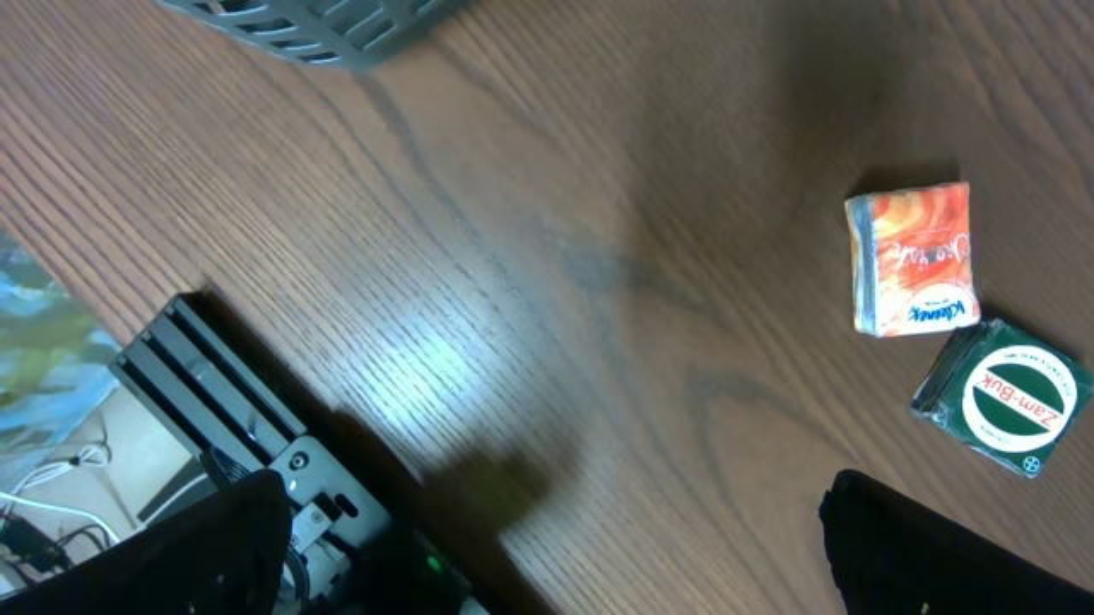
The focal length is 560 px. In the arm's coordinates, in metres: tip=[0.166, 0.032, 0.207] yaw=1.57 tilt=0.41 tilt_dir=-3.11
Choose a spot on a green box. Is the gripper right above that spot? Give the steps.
Green box: pixel (1004, 392)
Where the gripper would land: (553, 349)
Error right in the image ~ 0.232 m
Error up in the image ~ -0.016 m
Image right, in the arm's axes = (cos(yaw), sin(yaw)) = (cos(1.57), sin(1.57)) = (0.001, 1.000)
Image up, in the arm's axes = (-sin(yaw), cos(yaw)) = (-1.000, 0.001)
Move = error right * image right + error up * image up = 0.232 * (0.001, 1.000) + (-0.016) * (-1.000, 0.001) = (0.016, 0.232) m
New position = tip + move = (0.166, 0.032) + (0.016, 0.232) = (0.182, 0.264) m
Distance to move = sqrt(0.016**2 + 0.232**2) = 0.233 m
Lined up (within 0.02 m)? 0.233 >= 0.02, so no
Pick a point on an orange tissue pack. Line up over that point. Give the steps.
Orange tissue pack: pixel (910, 224)
Where the gripper would land: (553, 349)
Error right in the image ~ 0.175 m
Error up in the image ~ 0.068 m
Image right, in the arm's axes = (cos(yaw), sin(yaw)) = (cos(1.57), sin(1.57)) = (0.001, 1.000)
Image up, in the arm's axes = (-sin(yaw), cos(yaw)) = (-1.000, 0.001)
Move = error right * image right + error up * image up = 0.175 * (0.001, 1.000) + 0.068 * (-1.000, 0.001) = (-0.068, 0.175) m
New position = tip + move = (0.166, 0.032) + (-0.068, 0.175) = (0.098, 0.207) m
Distance to move = sqrt((-0.068)**2 + 0.175**2) = 0.188 m
Lined up before the move (within 0.02 m)? 0.188 >= 0.02, so no
